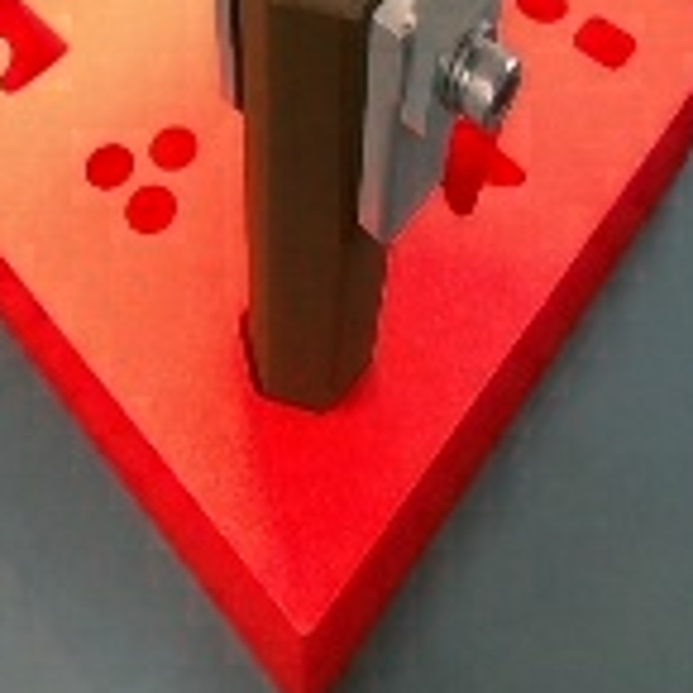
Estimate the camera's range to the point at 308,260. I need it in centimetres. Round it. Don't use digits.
sixteen centimetres

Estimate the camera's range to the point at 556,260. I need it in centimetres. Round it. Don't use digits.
twenty-two centimetres

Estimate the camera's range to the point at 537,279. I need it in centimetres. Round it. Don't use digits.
twenty-one centimetres

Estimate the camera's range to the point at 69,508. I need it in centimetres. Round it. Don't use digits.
twenty-three centimetres

